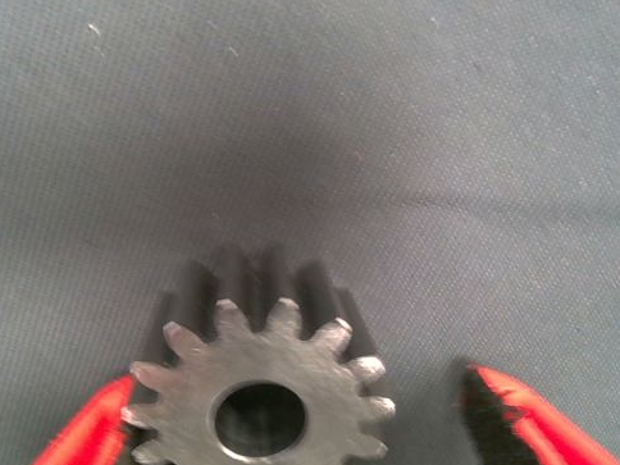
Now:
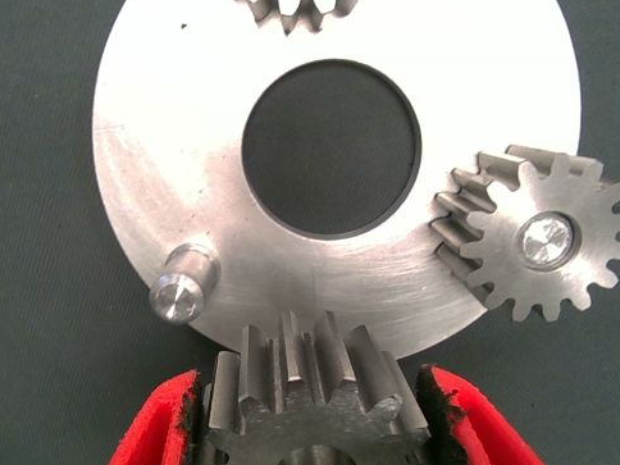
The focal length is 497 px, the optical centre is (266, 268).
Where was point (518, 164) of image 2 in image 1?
out of view
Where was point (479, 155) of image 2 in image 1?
out of view
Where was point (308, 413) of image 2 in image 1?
moved
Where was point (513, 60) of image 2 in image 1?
out of view
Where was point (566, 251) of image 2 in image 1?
out of view
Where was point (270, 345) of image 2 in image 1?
on the gripper
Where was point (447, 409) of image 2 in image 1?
on the gripper
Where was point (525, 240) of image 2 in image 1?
out of view
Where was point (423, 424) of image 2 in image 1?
on the gripper
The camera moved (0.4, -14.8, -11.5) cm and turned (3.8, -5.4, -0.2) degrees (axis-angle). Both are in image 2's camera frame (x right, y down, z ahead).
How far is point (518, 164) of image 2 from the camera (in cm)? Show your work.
In image 1: out of view, so can't triangulate
Depth ≈ 10.9 cm
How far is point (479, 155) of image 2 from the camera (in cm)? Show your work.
In image 1: out of view, so can't triangulate
Depth ≈ 13.2 cm
